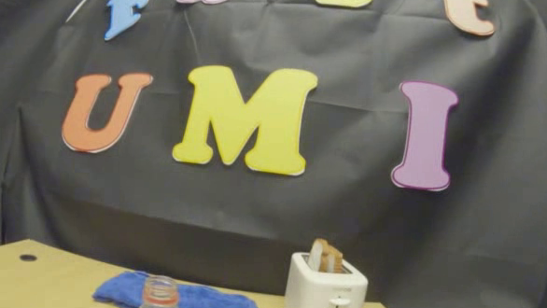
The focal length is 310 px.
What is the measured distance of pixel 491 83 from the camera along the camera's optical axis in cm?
65.6

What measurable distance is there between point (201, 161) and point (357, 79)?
0.493m

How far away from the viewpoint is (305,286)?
0.483 metres

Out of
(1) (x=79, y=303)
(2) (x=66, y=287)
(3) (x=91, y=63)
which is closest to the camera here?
(1) (x=79, y=303)

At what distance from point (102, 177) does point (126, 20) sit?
0.789m

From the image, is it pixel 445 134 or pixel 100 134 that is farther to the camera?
pixel 100 134

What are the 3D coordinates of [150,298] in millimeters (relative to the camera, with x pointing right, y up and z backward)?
(-107, -131, -211)

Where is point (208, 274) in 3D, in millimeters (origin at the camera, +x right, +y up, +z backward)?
(-189, -376, -767)

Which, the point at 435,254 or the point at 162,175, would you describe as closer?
the point at 435,254

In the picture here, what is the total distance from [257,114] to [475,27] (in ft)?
2.524

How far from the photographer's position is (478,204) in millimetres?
596

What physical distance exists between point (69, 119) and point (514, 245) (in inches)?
58.47

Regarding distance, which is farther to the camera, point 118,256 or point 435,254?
point 118,256

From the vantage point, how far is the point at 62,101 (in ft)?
3.269

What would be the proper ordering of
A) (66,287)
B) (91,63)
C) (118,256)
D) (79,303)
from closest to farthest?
1. (79,303)
2. (66,287)
3. (118,256)
4. (91,63)

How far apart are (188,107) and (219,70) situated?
15.7 cm

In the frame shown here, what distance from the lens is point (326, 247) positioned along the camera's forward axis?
0.584 m

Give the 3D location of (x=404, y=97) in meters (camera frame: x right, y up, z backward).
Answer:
(0.329, 0.175, -0.711)

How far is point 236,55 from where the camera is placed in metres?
0.877

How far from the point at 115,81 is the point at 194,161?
524 millimetres

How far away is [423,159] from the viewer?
65.7cm

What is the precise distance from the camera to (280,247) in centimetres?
72.8

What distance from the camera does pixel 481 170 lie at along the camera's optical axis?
0.613m
